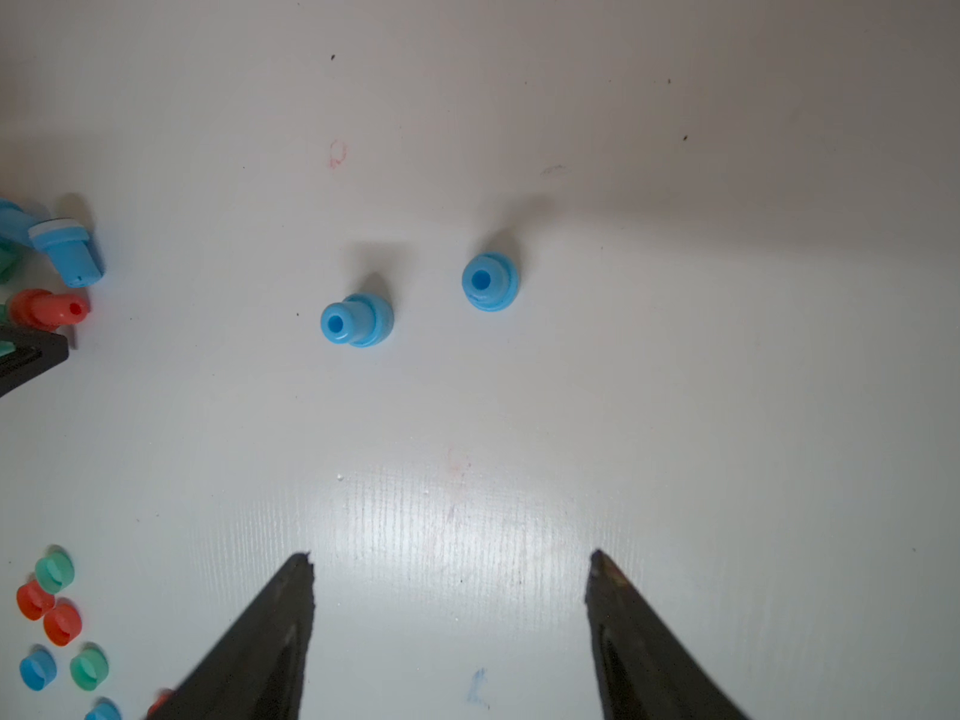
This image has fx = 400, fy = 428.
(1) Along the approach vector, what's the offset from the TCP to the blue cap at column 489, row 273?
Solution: About 100 millimeters.
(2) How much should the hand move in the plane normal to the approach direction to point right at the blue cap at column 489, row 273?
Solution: 15 millimeters right / 41 millimeters up.
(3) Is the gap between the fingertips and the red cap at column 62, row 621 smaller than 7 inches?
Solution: Nope.
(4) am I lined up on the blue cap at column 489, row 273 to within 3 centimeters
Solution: Nope.
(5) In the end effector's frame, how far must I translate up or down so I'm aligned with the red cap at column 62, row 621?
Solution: 207 millimeters down.
